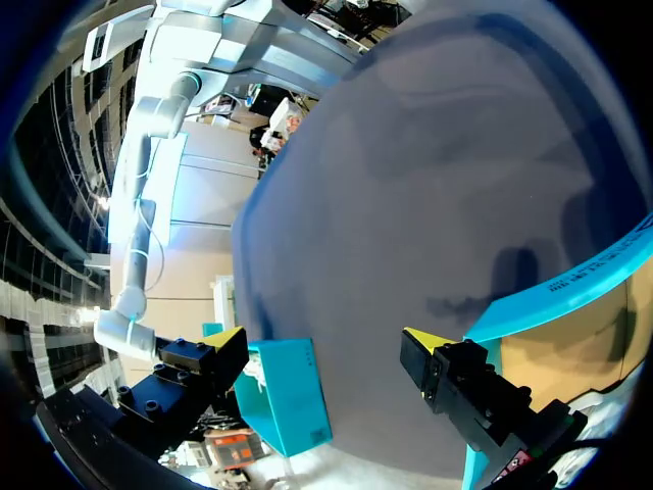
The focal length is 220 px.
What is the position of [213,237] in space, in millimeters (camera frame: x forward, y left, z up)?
(2181, 1233, 143)

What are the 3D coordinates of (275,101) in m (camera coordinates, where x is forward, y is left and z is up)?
(2.193, 0.608, 1.862)

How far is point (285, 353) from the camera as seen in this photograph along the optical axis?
446mm

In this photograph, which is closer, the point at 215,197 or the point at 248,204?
the point at 248,204

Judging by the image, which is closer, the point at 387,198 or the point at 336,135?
the point at 387,198

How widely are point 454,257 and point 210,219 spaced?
96.70 inches

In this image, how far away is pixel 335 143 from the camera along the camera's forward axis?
0.48 metres

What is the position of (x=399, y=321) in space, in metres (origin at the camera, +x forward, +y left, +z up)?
(0.320, -0.121, -0.114)

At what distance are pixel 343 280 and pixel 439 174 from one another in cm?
26.9

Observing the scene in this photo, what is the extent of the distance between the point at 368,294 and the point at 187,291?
2171 mm

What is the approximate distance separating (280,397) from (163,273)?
81.00 inches

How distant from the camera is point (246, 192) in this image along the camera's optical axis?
102.32 inches

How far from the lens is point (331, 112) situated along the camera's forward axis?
0.50 meters

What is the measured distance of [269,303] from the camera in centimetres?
70.3

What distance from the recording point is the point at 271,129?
228.0 centimetres

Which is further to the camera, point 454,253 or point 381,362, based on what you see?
point 381,362

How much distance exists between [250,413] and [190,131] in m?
3.20

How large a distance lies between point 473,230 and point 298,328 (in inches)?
18.72

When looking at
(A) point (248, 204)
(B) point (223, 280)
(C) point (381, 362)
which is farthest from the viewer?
(B) point (223, 280)

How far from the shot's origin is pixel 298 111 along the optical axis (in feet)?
6.73

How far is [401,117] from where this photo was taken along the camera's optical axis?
1.074ft

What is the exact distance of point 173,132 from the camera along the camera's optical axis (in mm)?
431

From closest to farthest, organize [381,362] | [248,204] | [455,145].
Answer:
1. [455,145]
2. [381,362]
3. [248,204]
